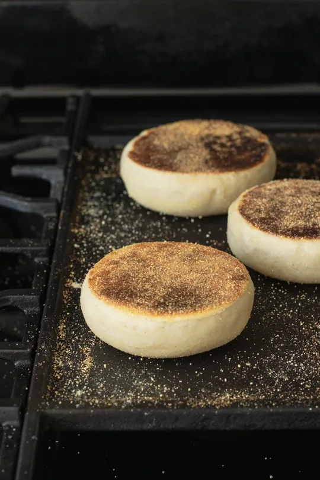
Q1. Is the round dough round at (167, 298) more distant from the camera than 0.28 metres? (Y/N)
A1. Y

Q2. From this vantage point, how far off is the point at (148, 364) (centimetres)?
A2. around 59.2 centimetres

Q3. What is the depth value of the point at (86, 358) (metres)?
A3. around 0.595 metres

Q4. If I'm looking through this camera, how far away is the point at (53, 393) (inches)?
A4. around 22.4 inches

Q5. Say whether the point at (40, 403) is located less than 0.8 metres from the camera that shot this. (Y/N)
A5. Y

